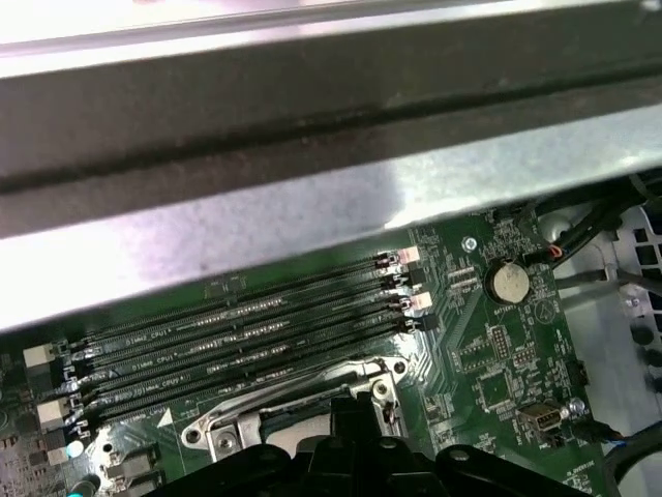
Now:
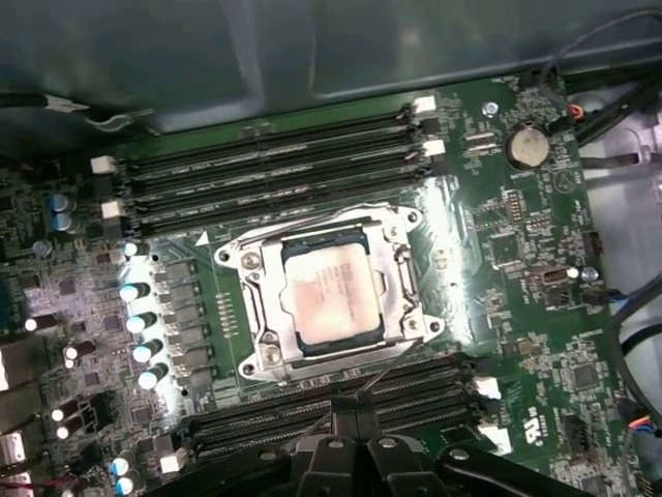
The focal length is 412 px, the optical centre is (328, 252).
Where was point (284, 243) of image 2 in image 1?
[263, 416]
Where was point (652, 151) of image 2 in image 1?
[616, 268]
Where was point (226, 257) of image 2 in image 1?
[194, 437]
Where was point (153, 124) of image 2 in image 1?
hidden
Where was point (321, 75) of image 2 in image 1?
hidden
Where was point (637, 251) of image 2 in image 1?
[613, 367]
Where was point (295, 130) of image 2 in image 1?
[268, 285]
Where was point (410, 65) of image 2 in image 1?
hidden
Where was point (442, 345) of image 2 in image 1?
out of view
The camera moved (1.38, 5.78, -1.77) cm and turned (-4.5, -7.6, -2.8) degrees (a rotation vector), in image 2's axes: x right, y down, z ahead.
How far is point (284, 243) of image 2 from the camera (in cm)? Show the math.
Same point in image 1: (263, 416)
Lens distortion: small
Without the rotation = (263, 416) rotated by (4.5, 7.6, 2.8) degrees = (312, 376)
Parallax in y = 376 - 243 = 133 px
Pixels from centre = 376 - 252 = 124 px
Depth = (focal length * move down - pixels from centre * move ahead) / parallax = (412 * 5.78 - 124 * (-1.77)) / 133 = (2381.36 - (-219.48)) / 133 = 2600.84 / 133 = 19.6 cm
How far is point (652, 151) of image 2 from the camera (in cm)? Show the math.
Same point in image 1: (616, 268)
Lens distortion: small
Without the rotation = (616, 268) rotated by (4.5, 7.6, 2.8) degrees = (705, 253)
Parallax in y = 253 - 151 = 102 px
Pixels from centre = 253 - 252 = 1 px
Depth = (focal length * move down - pixels from centre * move ahead) / parallax = (412 * 5.78 - 1 * (-1.77)) / 102 = (2381.36 - (-1.77)) / 102 = 2383.13 / 102 = 23.4 cm
